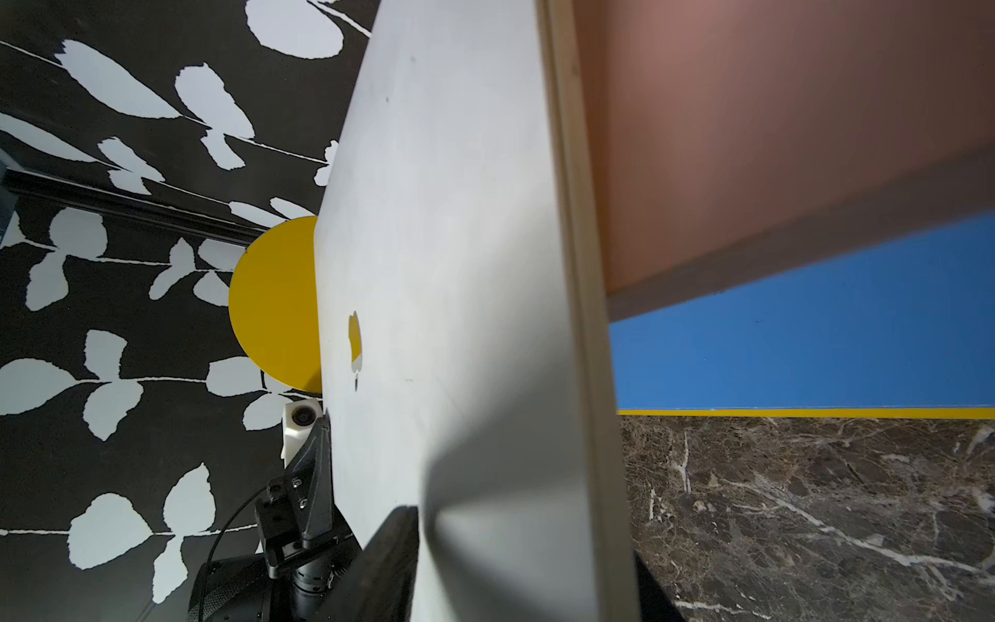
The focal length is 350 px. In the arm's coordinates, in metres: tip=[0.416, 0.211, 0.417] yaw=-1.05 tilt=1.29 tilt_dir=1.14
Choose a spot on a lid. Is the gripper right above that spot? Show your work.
Lid: pixel (457, 270)
Where the gripper would land: (495, 518)
Gap right in the image: about 0.031 m (measured in the arm's xy plane; from this camera angle, the point appears left of the landing spot)
Gap up in the image: about 0.049 m
Image right, in the arm's axes = (cos(yaw), sin(yaw)) = (cos(-1.05), sin(-1.05)) = (0.498, -0.867)
Image up, in the arm's axes = (-sin(yaw), cos(yaw)) = (0.867, 0.498)
Move = gap right * image right + gap up * image up = 0.031 * (0.498, -0.867) + 0.049 * (0.867, 0.498) = (0.058, -0.002) m
Target = tip + move = (0.416, 0.211) + (0.058, -0.002) = (0.474, 0.209) m
Distance to move = sqrt(0.058^2 + (-0.002)^2) = 0.058 m
Lined up (within 0.02 m)? 0.058 >= 0.02, so no
